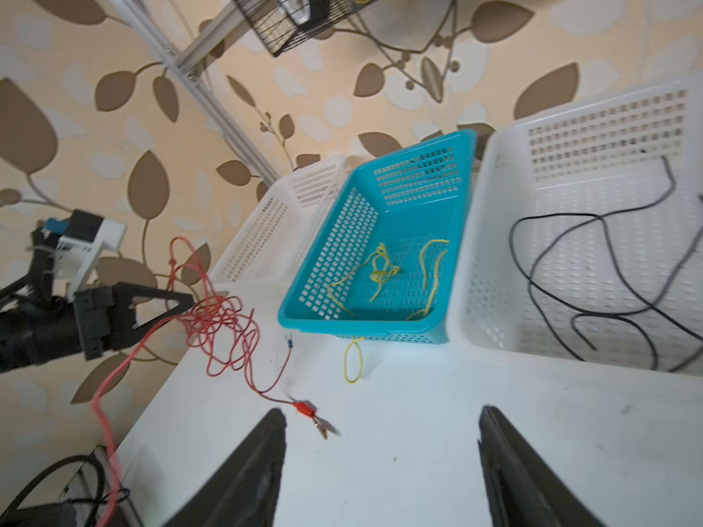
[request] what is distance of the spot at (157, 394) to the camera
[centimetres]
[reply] Roughly 71.2 centimeters.
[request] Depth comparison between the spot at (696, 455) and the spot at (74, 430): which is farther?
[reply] The spot at (74, 430).
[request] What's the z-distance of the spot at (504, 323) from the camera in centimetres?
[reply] Roughly 32.6 centimeters.
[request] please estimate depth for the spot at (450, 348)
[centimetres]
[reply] Roughly 37.3 centimeters.
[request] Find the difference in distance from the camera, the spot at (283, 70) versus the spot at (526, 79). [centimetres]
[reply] Roughly 21.2 centimeters.
